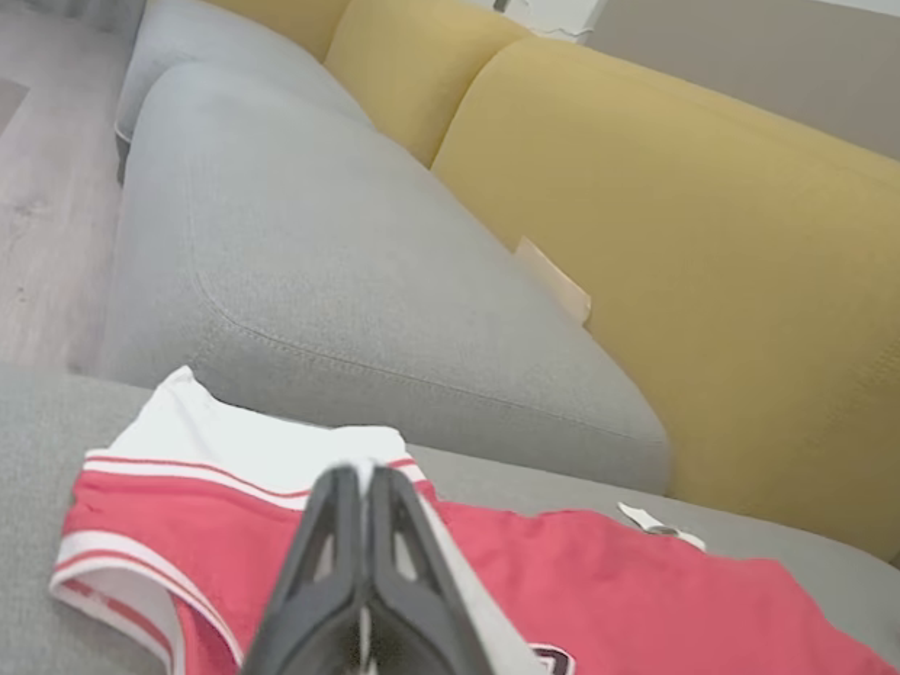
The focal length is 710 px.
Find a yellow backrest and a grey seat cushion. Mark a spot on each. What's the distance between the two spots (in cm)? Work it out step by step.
Yellow backrest: at (841, 315), depth ≈ 68.1 cm
Grey seat cushion: at (318, 283), depth ≈ 62.2 cm
Difference in the image plane ≈ 50.6 cm
Depth difference = 68.1 - 62.2 = 5.9 cm
Straight-line distance = sqrt(difference in the image plane^2 + depth difference^2) = sqrt(50.6^2 + 5.9^2) = 50.9 cm
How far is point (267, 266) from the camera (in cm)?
62.0
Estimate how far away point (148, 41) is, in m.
1.67
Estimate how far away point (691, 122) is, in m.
0.93
